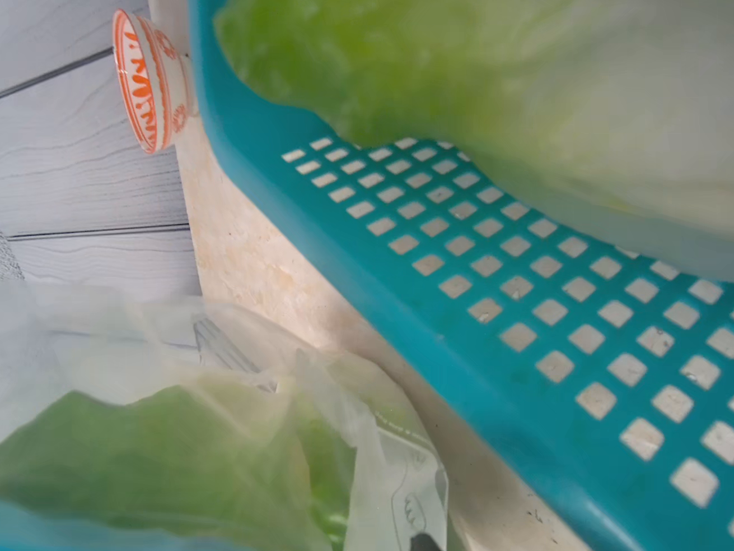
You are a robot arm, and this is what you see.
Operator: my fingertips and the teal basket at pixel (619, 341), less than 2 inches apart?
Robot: Nope.
